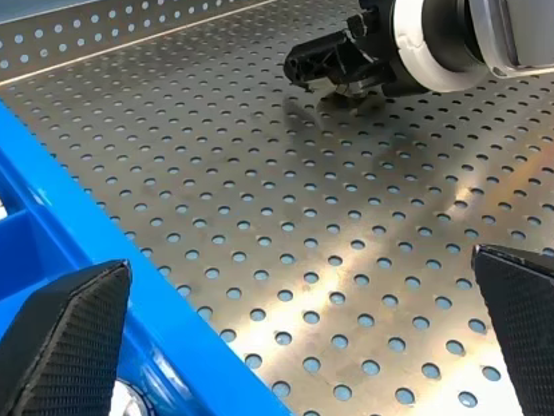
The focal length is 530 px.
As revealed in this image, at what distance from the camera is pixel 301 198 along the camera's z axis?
0.337m

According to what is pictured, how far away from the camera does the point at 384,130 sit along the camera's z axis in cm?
39.8

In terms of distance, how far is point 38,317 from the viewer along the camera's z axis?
0.075 metres

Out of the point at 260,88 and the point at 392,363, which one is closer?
the point at 392,363

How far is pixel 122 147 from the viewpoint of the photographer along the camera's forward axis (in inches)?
14.40

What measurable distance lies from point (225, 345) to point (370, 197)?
0.217 meters

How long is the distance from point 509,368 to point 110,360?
2.83 inches

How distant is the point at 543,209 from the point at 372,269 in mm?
131

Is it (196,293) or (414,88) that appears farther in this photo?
(414,88)

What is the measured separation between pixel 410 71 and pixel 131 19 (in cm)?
27.8

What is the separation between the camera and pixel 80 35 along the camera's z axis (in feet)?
1.479

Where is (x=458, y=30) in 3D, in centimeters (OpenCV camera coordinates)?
(9.4, -9.2, 27.5)

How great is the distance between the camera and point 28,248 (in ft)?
0.693

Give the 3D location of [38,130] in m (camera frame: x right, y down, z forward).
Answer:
(-0.174, -0.057, 0.374)

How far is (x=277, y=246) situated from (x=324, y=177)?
0.238 feet

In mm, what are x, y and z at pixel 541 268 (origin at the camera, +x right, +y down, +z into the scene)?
(43, 10, 87)

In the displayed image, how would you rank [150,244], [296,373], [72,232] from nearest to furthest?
1. [72,232]
2. [296,373]
3. [150,244]

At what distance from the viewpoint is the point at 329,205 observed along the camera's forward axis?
0.332 metres

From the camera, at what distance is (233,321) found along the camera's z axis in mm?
261

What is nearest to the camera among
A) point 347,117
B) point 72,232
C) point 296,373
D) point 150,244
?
point 72,232

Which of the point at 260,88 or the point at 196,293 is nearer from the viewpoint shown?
the point at 196,293

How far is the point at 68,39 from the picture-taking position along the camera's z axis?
445mm

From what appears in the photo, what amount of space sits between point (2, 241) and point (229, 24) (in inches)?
14.76
